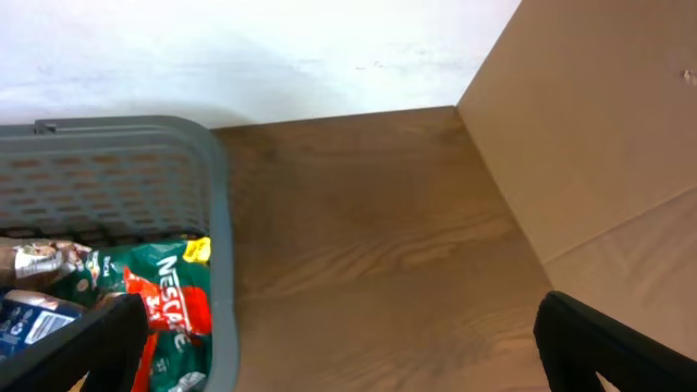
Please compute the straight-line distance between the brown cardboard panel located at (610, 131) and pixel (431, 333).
408 millimetres.

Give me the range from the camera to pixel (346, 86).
702 millimetres.

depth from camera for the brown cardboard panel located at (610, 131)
509 millimetres.

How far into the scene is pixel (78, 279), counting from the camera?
424 millimetres.

